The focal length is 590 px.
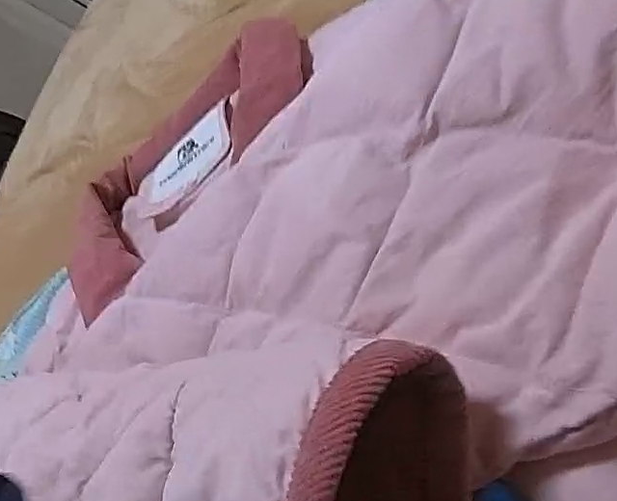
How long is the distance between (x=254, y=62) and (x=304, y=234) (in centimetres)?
20.0

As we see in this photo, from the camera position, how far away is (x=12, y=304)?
0.694 metres

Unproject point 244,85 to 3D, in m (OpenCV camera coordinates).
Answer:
(-0.039, -0.107, 0.368)

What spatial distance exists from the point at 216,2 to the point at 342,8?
29.1 centimetres

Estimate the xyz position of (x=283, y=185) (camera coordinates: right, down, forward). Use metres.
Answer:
(-0.009, -0.025, 0.229)

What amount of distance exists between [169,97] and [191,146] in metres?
0.237

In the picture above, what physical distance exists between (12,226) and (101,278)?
24.01 inches

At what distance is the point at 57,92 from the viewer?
1.166 metres

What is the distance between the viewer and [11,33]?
278.0cm

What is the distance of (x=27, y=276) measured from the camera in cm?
69.5

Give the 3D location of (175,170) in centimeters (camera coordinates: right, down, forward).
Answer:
(-8.9, -5.6, 39.2)

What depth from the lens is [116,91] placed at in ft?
2.565

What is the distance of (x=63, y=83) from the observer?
1.173 meters

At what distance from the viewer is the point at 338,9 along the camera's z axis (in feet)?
1.389

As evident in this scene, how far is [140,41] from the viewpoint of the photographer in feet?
2.739

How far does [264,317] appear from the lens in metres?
0.212

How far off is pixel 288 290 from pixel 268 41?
22.4 cm
